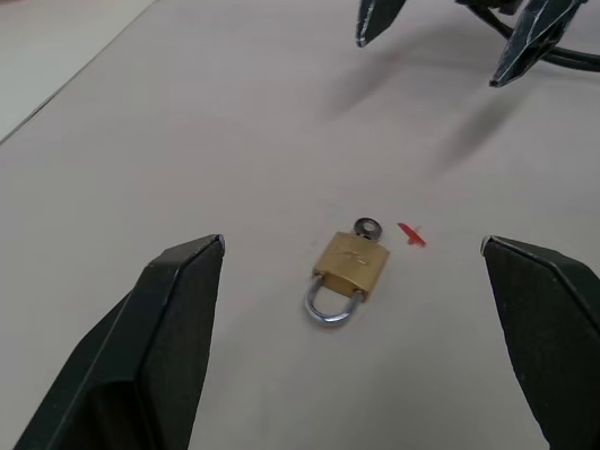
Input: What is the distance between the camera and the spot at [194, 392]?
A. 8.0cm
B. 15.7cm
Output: A. 8.0cm
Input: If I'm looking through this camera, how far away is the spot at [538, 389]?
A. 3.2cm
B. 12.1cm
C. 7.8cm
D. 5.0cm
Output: C. 7.8cm
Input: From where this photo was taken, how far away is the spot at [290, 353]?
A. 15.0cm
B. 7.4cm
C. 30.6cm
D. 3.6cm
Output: A. 15.0cm
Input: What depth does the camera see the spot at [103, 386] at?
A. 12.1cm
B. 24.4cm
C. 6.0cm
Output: C. 6.0cm
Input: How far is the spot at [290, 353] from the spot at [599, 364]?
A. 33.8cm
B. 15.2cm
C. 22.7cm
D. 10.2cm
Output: D. 10.2cm
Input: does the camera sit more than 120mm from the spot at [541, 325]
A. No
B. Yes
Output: A. No
